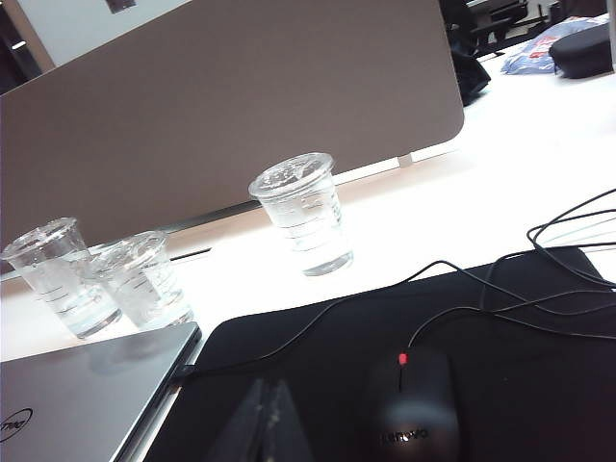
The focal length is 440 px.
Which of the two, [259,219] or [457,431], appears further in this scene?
[259,219]

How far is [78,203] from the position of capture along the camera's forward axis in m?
0.851

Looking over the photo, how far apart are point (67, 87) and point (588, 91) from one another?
2.745 feet

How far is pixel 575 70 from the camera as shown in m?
0.747

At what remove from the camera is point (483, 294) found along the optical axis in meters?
0.359

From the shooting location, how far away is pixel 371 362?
1.110 feet

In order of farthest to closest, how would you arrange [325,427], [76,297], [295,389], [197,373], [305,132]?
[305,132]
[76,297]
[197,373]
[295,389]
[325,427]

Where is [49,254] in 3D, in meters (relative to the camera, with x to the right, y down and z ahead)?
(-0.314, 0.030, 0.524)

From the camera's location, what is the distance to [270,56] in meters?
0.643

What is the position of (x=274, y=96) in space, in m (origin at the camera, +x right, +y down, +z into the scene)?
(-0.059, -0.204, 0.672)

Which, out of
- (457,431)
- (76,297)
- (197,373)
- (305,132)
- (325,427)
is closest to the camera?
(457,431)

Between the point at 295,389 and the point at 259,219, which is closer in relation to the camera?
the point at 295,389

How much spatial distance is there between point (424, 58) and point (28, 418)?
62.9 centimetres

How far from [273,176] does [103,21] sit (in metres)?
1.029

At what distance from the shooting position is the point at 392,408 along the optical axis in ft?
0.838

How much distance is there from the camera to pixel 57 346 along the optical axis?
0.592m

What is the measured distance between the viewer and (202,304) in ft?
1.778

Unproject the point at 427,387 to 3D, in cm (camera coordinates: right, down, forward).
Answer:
(6.9, 9.5, 26.5)

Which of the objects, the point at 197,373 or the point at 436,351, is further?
the point at 197,373

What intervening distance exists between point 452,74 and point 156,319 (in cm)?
50.2

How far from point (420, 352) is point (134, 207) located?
26.96 inches

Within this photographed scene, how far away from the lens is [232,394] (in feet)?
1.200

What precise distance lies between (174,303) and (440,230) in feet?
1.012
